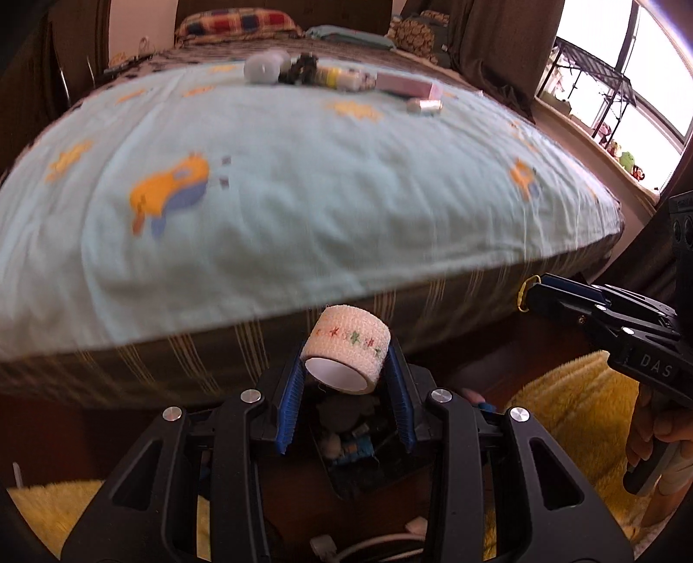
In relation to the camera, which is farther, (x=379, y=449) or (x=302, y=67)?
(x=379, y=449)

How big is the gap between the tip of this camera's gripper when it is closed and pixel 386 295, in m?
0.04

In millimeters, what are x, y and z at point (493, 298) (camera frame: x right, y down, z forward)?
(134, 17, 218)

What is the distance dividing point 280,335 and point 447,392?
96 mm

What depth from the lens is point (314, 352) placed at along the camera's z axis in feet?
0.32

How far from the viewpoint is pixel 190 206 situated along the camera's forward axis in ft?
0.37

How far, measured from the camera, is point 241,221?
0.12m

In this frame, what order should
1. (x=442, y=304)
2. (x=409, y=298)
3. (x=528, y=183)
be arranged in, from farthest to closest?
(x=528, y=183), (x=442, y=304), (x=409, y=298)

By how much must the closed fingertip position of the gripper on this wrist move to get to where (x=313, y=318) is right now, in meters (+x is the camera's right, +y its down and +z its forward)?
(-0.018, -0.013, 0.014)

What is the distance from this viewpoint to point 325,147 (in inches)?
6.16

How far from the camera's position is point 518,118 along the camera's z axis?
60.9 cm

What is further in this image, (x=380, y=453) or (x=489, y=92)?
(x=489, y=92)

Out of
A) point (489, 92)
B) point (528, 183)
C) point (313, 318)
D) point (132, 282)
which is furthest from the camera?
point (489, 92)

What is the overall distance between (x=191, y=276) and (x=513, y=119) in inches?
33.25

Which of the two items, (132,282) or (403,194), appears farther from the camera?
(403,194)

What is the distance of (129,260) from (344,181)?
0.12 m

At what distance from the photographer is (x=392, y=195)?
0.15 metres

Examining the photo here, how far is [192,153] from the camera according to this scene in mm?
132

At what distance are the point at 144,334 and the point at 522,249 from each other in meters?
0.28

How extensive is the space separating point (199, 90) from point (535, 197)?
393 millimetres

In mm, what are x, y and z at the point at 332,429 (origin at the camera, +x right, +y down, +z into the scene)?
(-27, 290, 455)

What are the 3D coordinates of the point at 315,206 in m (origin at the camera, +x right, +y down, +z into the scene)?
(-0.016, -0.037, 0.132)

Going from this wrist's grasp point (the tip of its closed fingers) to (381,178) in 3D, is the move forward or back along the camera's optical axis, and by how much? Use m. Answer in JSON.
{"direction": "forward", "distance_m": 0.021}

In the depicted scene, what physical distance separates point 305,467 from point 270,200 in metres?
0.50

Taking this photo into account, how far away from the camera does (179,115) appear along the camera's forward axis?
6.70 inches

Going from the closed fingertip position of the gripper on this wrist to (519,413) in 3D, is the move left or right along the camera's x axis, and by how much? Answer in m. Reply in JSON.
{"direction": "right", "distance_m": 0.053}

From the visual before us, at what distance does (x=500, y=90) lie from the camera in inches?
37.14
